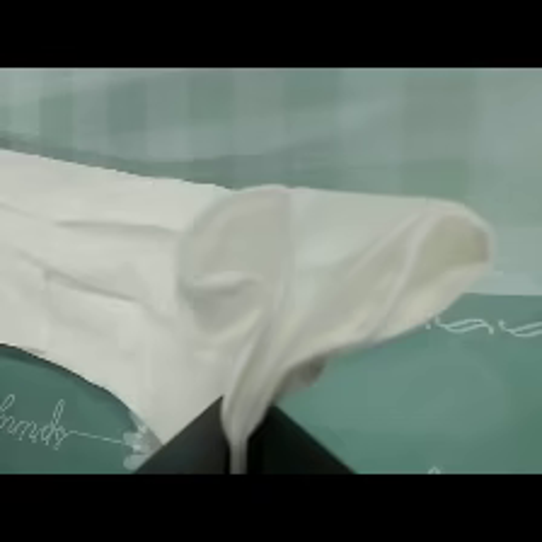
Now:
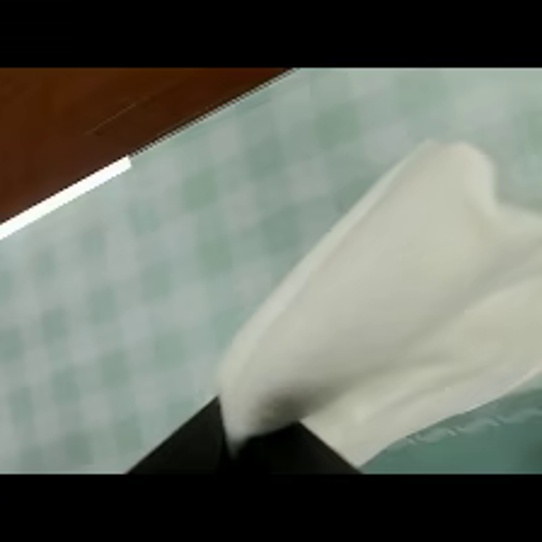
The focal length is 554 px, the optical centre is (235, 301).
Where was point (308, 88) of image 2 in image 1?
out of view
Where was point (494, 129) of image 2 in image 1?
out of view
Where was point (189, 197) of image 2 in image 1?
out of view
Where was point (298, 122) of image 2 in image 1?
out of view
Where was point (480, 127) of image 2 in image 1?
out of view
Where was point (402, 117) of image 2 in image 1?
out of view
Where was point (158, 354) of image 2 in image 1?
[172, 112]
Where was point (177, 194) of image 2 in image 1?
out of view
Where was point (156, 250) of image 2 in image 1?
out of view
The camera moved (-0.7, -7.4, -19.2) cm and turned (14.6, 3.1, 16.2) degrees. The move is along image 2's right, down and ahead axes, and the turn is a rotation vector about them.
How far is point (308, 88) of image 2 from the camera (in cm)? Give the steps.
In image 1: out of view, so can't triangulate
Estimated depth ≈ 56.5 cm
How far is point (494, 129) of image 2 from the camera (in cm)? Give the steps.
In image 1: out of view, so can't triangulate
Estimated depth ≈ 48.5 cm
